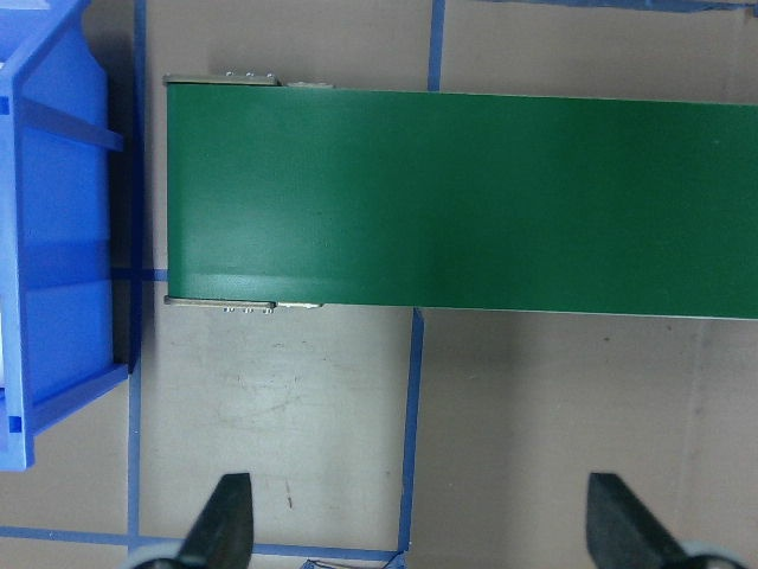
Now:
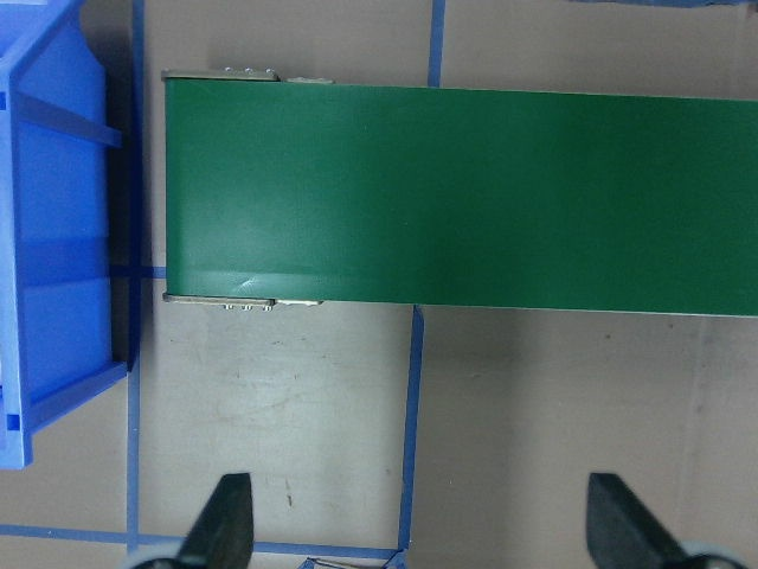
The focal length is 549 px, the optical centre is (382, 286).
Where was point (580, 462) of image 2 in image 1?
[580, 463]
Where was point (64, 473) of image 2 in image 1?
[65, 475]
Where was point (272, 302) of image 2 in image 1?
[273, 305]
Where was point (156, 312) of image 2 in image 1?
[157, 315]
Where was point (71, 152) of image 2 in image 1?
[73, 155]
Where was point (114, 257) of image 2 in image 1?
[115, 260]
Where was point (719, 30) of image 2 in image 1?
[717, 34]
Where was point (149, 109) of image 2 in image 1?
[151, 113]
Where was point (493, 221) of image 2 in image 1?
[492, 224]
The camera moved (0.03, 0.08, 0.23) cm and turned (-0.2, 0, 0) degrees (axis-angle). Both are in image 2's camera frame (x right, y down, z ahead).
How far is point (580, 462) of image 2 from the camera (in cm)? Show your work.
Same point in image 1: (580, 463)
Lens distortion: small
With the camera's turn undone = (580, 463) rotated by (0.2, 0, 0) degrees = (580, 461)
Shift in y = 461 - 462 = -1 px, too small to triangulate
Estimated depth ≈ 47.7 cm
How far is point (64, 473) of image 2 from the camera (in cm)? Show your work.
Same point in image 1: (65, 475)
Lens distortion: small
With the camera's turn undone = (65, 475) rotated by (0.2, 0, 0) degrees = (65, 473)
Shift in x = 65 - 64 = 1 px, too small to triangulate
Estimated depth ≈ 48.1 cm
